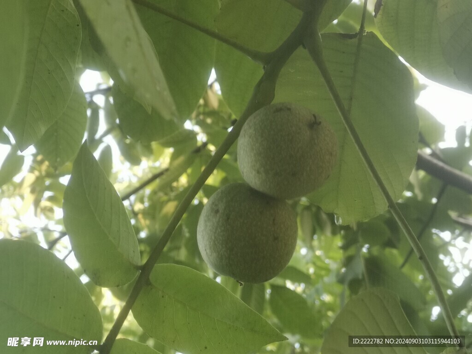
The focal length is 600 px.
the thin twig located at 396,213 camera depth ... 25 cm
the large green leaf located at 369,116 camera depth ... 31 cm
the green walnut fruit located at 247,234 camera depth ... 26 cm
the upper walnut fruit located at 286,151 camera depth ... 25 cm
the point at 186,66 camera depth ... 32 cm
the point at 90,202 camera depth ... 26 cm
